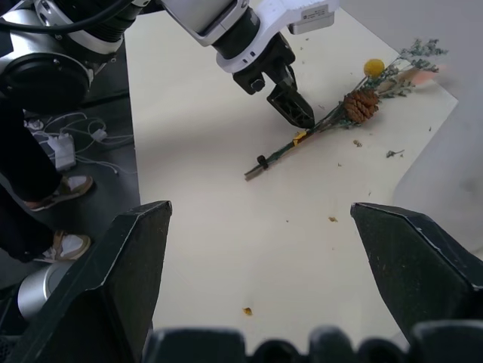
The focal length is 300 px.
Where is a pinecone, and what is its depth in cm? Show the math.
Pixel: (361, 102)
Endpoints: (345, 111), (378, 100)
Apparent span = sqrt((378 - 345)^2 + (111 - 100)^2) = 35 px
Actual span: about 4.1 cm
Depth = focal length * actual span / apparent span = 300 * 4.1 / 35 = 35.1 cm
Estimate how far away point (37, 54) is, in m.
0.236
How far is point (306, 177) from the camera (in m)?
0.318
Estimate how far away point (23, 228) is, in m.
0.944
